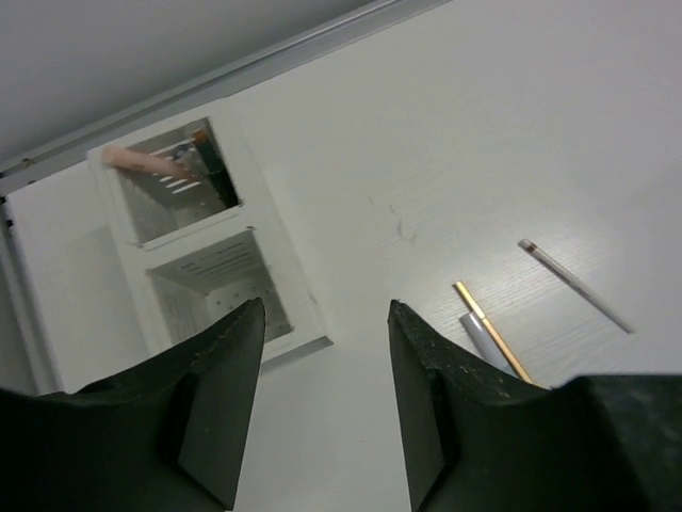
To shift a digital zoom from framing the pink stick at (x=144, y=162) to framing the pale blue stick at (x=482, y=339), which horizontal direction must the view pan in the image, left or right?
right
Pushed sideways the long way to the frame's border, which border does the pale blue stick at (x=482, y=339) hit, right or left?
left
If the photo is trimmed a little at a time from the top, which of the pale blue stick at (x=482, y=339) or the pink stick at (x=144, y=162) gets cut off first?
the pink stick
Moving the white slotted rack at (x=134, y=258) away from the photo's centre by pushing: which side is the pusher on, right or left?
right
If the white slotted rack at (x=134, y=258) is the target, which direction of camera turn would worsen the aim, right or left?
right
